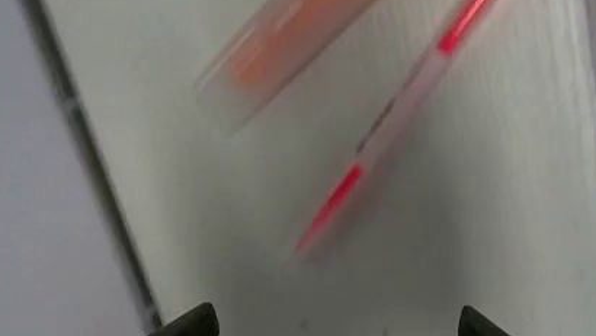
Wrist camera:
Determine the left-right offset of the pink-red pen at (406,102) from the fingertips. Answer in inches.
Maybe 0.9 in to the right.
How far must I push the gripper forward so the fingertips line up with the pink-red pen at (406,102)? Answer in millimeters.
Approx. 91 mm.
